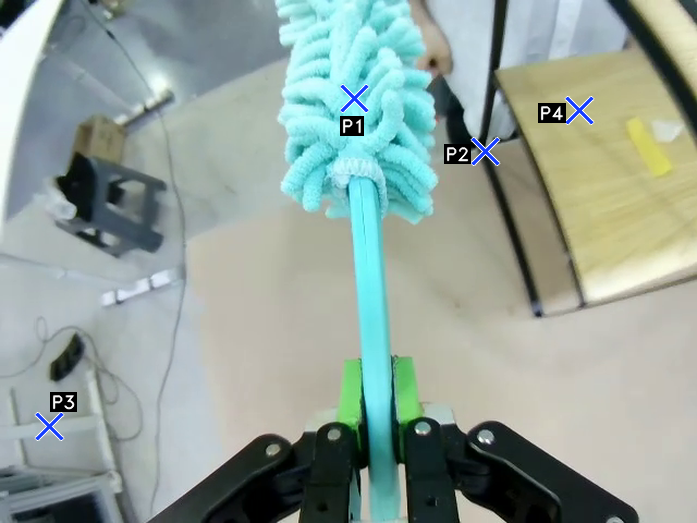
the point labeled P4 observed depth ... 0.260m
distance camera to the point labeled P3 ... 1.210m
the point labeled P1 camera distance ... 0.131m
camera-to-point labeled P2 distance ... 0.435m
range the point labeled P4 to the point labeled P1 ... 0.229m
